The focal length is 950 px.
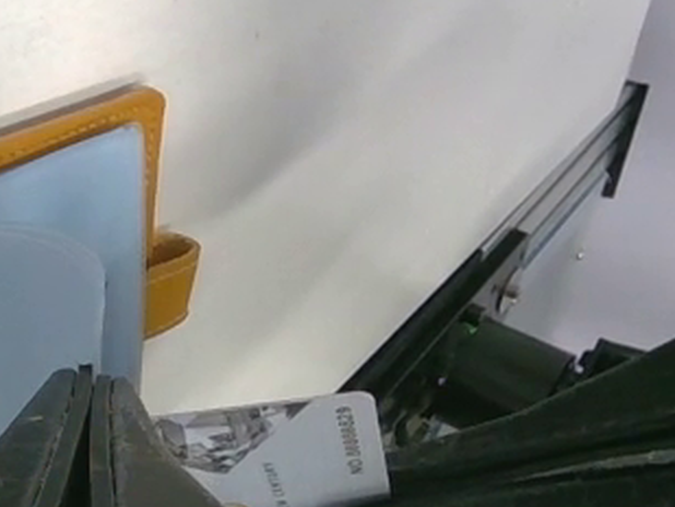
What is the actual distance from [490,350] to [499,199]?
79 mm

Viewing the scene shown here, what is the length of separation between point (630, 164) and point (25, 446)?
2.370ft

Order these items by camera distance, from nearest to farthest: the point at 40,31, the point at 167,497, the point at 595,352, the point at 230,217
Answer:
the point at 167,497 → the point at 40,31 → the point at 230,217 → the point at 595,352

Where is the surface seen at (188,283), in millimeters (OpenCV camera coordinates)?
(-39, 8, 245)

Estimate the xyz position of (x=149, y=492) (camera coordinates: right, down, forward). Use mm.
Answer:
(-18, 23, 91)

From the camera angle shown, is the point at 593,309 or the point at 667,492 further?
the point at 593,309

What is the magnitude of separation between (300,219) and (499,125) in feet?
0.604

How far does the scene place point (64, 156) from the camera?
0.186 meters

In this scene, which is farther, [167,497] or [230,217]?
[230,217]

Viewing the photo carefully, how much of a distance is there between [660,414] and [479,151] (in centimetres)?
28.3

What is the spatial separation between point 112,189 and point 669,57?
0.601 meters

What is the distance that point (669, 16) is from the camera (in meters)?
0.712

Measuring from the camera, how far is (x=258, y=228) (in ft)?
0.962

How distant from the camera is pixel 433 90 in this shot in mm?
380

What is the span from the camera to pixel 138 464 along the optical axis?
0.321ft

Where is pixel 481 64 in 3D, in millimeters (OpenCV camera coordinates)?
(56, -78, 416)

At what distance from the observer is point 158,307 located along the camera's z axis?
0.774 ft

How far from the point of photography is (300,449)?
0.180 metres

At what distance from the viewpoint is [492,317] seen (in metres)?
0.573

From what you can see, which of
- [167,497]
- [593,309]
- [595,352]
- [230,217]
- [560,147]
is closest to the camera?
[167,497]

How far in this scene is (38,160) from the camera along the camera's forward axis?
0.594ft

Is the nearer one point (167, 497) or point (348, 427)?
point (167, 497)

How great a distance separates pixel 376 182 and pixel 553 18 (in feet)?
0.556
